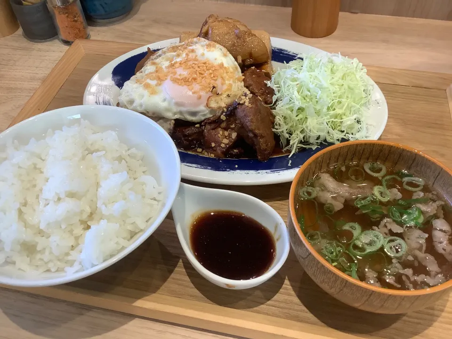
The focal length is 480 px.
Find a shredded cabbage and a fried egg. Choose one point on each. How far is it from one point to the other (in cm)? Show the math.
Shredded cabbage: at (321, 101), depth ≈ 41.4 cm
Fried egg: at (184, 83), depth ≈ 39.7 cm
Difference across the image ≈ 11.7 cm
Depth difference = 41.4 - 39.7 = 1.7 cm
Total distance = sqrt(difference across the image^2 + depth difference^2) = sqrt(11.7^2 + 1.7^2) = 11.8 cm
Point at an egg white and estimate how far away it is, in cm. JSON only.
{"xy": [160, 92], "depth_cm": 40.3}
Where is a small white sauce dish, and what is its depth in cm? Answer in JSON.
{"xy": [233, 203], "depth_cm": 33.5}
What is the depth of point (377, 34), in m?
0.56
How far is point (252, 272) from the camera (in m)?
0.31
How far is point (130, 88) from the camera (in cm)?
41.2
